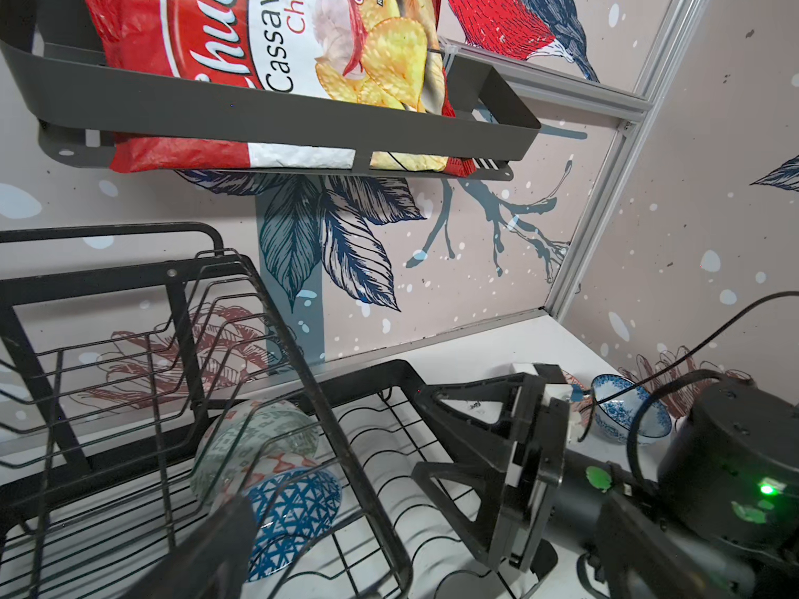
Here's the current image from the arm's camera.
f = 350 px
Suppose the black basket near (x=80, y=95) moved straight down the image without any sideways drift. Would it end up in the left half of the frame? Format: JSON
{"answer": "yes"}
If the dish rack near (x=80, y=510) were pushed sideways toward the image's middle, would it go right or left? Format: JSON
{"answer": "right"}
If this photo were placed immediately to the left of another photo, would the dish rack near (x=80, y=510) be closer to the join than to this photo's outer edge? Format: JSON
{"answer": "no"}
